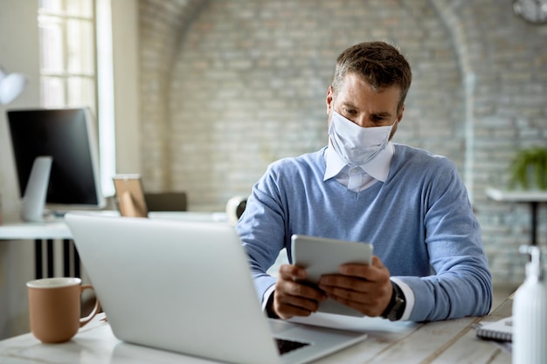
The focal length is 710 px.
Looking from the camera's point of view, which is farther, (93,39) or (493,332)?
(93,39)

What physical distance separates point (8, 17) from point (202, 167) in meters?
2.69

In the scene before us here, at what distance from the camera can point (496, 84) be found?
18.1 ft

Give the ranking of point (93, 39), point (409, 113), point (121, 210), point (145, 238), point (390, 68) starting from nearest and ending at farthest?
1. point (145, 238)
2. point (390, 68)
3. point (121, 210)
4. point (93, 39)
5. point (409, 113)

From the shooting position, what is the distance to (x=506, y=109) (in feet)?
18.1

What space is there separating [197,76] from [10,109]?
9.23 ft

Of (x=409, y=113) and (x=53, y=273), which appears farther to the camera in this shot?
(x=409, y=113)

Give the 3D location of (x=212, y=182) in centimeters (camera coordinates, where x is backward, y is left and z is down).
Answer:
(-620, 53, 1)

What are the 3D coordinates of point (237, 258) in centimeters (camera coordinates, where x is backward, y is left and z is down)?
(-97, 5, 11)

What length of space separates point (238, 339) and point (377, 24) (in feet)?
17.1

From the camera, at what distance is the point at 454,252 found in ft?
5.06

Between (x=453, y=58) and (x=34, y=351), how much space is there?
5.23 metres

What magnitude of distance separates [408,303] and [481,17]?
4.62 m

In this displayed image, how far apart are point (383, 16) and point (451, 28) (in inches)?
22.3

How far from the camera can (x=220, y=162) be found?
6.18 metres

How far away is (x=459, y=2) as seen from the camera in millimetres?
5496

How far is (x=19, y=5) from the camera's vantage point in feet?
12.6

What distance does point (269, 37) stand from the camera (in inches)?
239

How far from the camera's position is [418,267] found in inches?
68.1

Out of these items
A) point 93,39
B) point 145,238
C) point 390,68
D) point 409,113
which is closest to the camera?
point 145,238

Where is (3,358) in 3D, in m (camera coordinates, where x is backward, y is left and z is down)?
(-1.14, 0.43, 0.28)

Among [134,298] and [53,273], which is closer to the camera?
[134,298]

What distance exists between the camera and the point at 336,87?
1.75 meters
